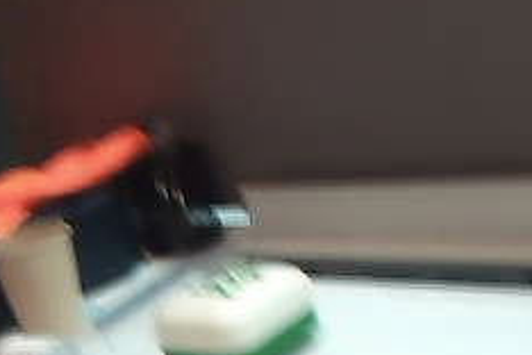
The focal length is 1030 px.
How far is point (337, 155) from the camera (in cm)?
98.6
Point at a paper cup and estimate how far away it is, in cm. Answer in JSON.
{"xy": [35, 265], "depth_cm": 87.9}
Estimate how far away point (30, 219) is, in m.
0.975
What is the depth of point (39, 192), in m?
1.011
